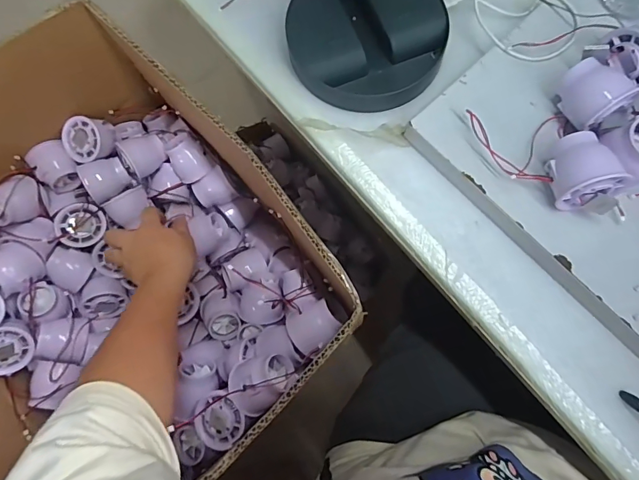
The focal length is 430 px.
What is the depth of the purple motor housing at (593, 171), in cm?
36.6
